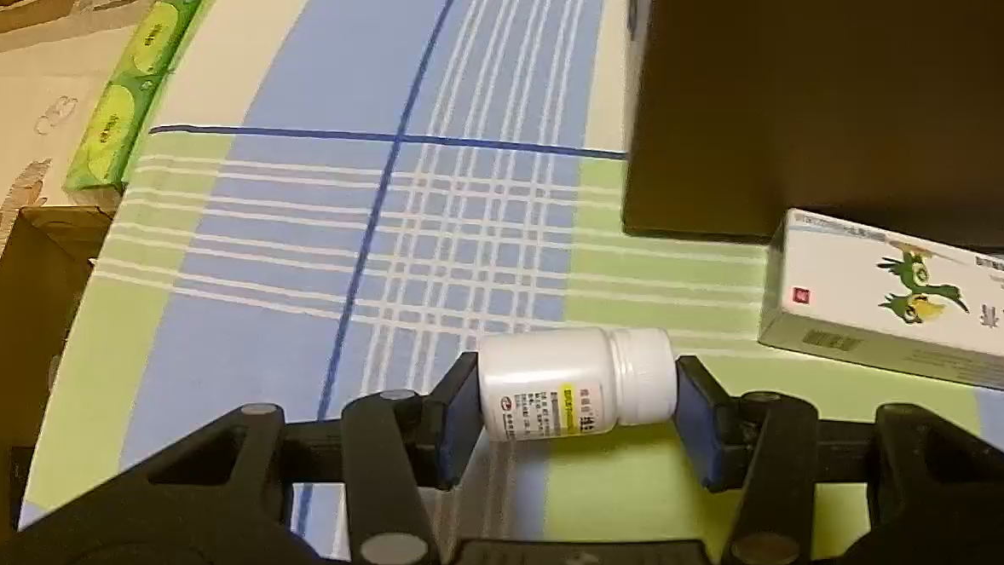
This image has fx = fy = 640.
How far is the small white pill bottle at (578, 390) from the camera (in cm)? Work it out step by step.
True size ≈ 2.5 cm
Edge pixels: (573, 328), (582, 434)
Size in pixels = √((582 − 573)² + (434 − 328)²) = 106 px
Distance from the camera = focal length × true size ÷ size in pixels = 640 × 2.5 ÷ 106 = 15.1 cm
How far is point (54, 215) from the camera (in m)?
0.393
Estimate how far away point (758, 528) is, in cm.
6.5
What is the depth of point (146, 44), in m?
0.536
